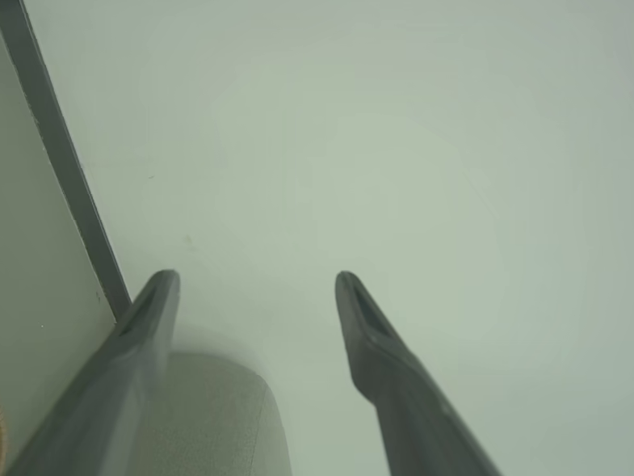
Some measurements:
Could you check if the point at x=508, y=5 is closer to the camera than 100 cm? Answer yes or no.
Yes
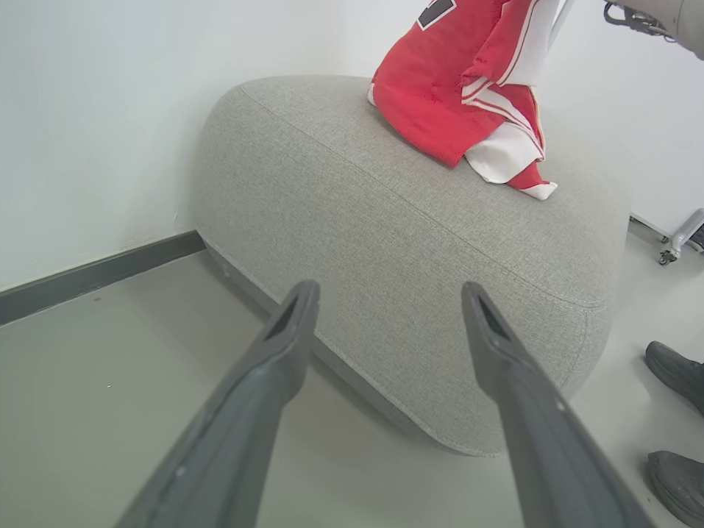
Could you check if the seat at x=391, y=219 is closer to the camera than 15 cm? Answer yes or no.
No
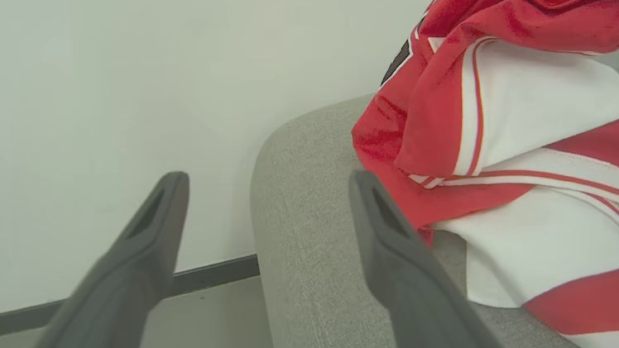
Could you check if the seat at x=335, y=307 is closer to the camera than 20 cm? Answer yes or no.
No
